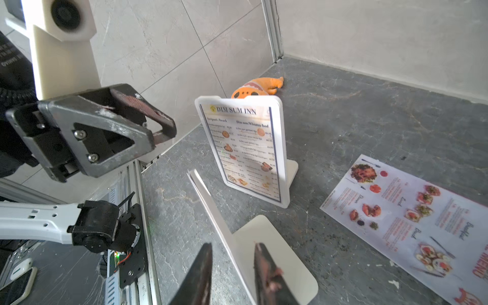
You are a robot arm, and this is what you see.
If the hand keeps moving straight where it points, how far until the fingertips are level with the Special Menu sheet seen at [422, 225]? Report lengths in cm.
Estimated 12.5 cm.

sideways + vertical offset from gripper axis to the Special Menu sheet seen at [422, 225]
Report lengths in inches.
Move 11.1 in right and 4.6 in down.

